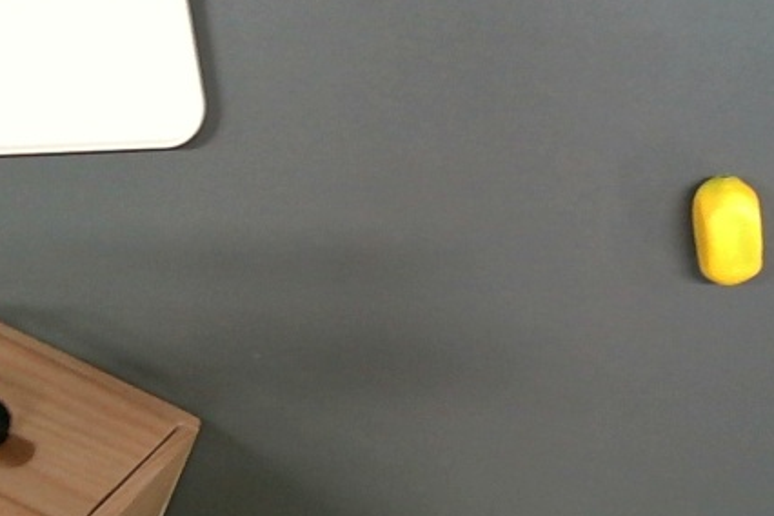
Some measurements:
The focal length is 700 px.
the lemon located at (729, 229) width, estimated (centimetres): 5.0
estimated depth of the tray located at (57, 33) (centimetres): 51.7
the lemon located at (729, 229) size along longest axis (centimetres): 7.9
